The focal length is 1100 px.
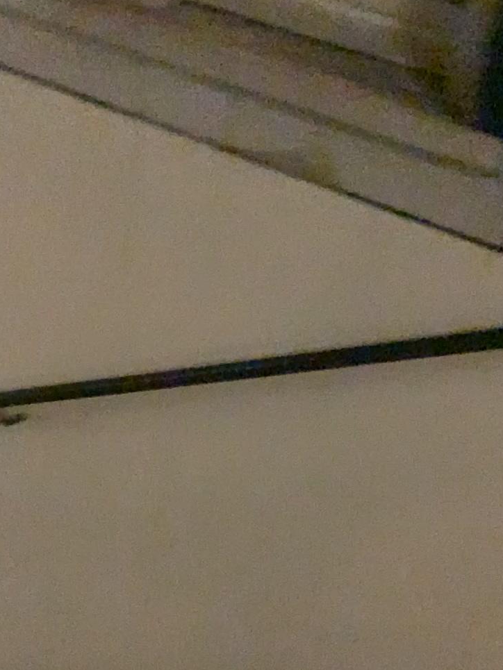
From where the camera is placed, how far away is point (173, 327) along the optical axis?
2146 mm

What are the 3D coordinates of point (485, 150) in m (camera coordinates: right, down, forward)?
(0.35, -0.27, 1.69)

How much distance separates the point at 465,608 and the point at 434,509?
0.20m

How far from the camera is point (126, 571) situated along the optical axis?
245 centimetres

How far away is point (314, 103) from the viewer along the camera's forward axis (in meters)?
1.80

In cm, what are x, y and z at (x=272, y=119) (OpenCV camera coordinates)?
(3, -36, 188)

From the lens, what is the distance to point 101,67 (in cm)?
202

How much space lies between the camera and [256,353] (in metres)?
2.07

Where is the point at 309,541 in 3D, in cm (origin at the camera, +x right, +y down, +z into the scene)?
(11, 41, 216)

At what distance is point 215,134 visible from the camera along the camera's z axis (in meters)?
1.95

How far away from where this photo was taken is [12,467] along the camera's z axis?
2.54 metres

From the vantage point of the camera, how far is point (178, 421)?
2.24 meters

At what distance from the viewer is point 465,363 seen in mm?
1851
